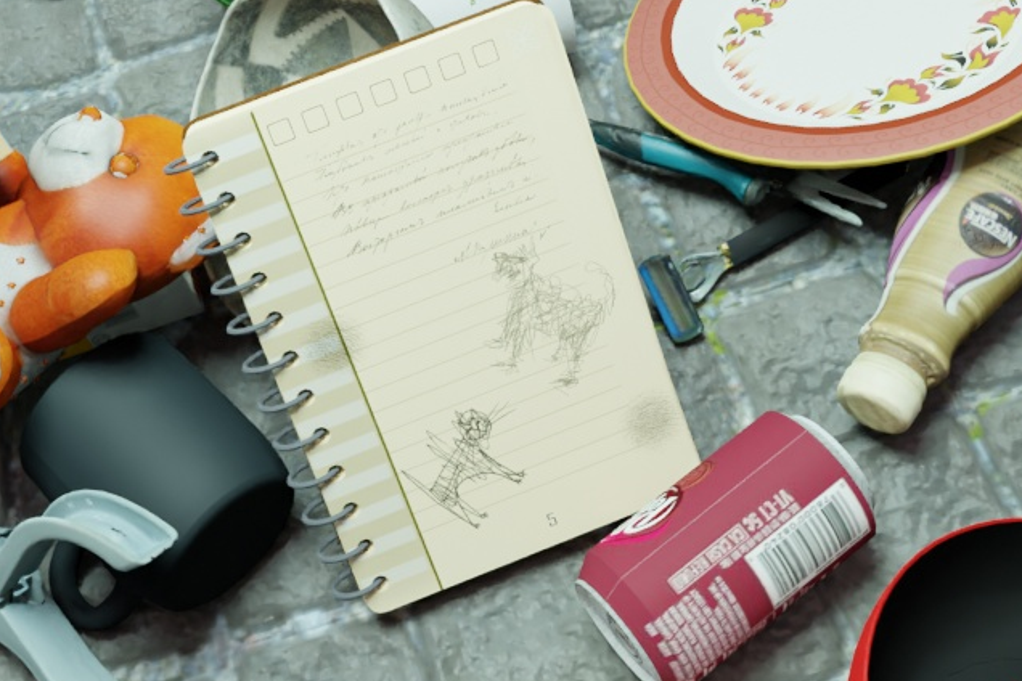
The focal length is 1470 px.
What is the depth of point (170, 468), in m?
0.601
